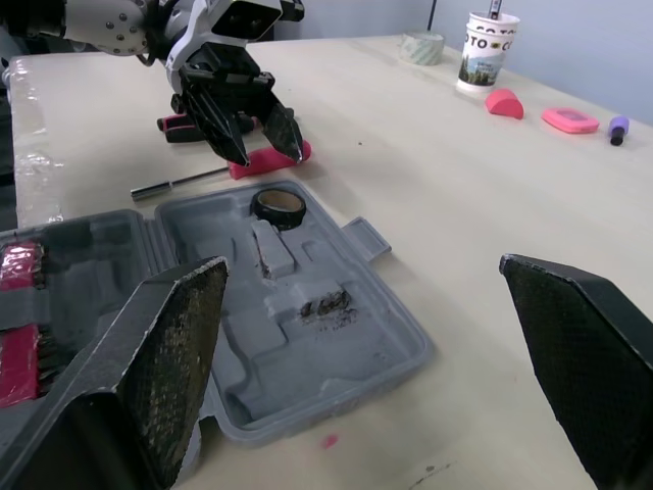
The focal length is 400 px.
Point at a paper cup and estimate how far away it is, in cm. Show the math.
Position in the image: (484, 51)
Edge pixels: (463, 56), (503, 65)
Apparent size = sqrt((503 - 463)**2 + (65 - 56)**2) = 41 px
Physical size ~ 5.7 cm
Distance = focal length * physical size / apparent size = 400 * 5.7 / 41 = 55.6 cm
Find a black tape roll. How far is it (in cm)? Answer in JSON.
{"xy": [280, 206], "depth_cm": 31.8}
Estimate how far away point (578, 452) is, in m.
0.073
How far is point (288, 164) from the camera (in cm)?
38.9
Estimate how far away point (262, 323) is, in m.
0.240
